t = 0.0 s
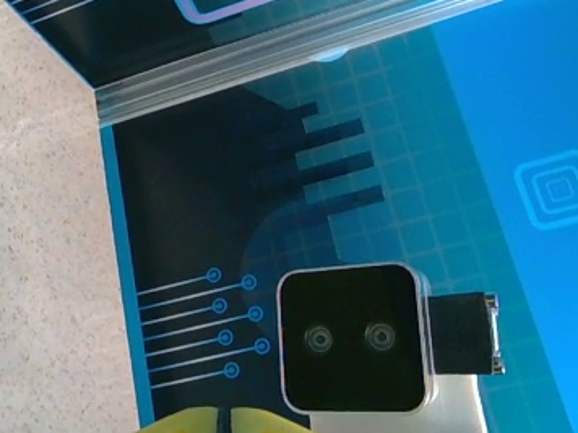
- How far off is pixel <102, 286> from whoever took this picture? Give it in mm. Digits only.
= 632
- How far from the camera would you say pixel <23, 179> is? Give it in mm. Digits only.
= 527
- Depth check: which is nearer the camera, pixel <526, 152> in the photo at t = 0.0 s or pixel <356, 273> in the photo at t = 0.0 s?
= pixel <356, 273> in the photo at t = 0.0 s
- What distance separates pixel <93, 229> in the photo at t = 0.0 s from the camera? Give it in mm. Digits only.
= 645
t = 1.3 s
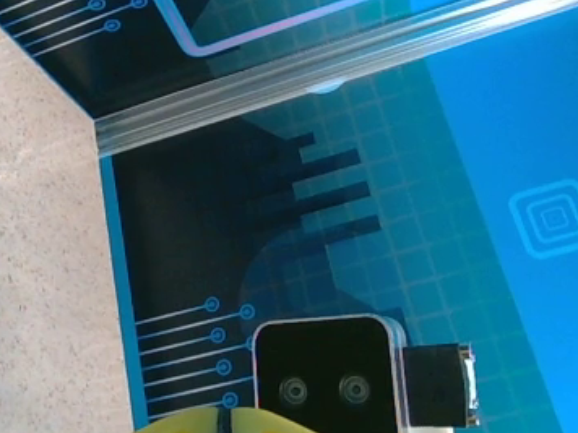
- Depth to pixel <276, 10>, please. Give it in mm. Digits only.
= 706
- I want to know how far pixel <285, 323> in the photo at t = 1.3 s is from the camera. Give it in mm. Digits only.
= 186
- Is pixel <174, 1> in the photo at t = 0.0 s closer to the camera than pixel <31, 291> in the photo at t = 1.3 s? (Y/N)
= N
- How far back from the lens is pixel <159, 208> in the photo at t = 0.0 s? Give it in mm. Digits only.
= 775
